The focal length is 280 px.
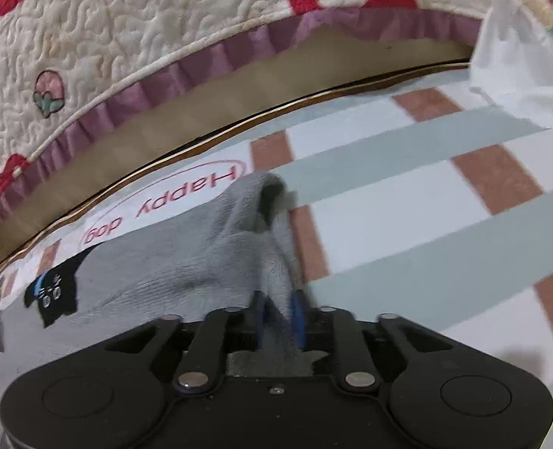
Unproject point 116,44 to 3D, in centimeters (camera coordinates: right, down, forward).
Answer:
(-19.7, -22.6, 25.9)

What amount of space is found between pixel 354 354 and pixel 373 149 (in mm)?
233

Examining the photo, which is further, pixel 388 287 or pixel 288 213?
pixel 288 213

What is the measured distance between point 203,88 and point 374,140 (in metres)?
0.22

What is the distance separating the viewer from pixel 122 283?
8.95 inches

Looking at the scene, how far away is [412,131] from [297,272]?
19.0cm

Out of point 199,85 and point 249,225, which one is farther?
point 199,85

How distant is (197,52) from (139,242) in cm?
23.1

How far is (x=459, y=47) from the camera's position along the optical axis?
289mm

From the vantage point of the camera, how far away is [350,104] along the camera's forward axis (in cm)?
31.9

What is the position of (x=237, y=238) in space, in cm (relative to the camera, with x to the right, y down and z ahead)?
(-2.5, 0.9, 18.0)

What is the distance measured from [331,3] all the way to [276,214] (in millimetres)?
227

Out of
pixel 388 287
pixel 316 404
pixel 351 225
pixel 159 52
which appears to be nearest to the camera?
pixel 316 404

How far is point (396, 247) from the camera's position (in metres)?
0.19

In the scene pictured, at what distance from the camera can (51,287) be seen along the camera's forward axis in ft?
0.85

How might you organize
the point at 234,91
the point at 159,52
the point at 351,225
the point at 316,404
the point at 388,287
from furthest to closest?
1. the point at 234,91
2. the point at 159,52
3. the point at 351,225
4. the point at 388,287
5. the point at 316,404

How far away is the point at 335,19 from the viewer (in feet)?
0.77

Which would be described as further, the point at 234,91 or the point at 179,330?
the point at 234,91

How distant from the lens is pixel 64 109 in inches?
11.84

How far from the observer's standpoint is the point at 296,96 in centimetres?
35.8

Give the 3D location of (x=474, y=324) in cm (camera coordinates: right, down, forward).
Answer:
(12.3, 6.1, 13.7)

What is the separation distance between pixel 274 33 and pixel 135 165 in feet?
0.93

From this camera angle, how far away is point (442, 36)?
279 mm
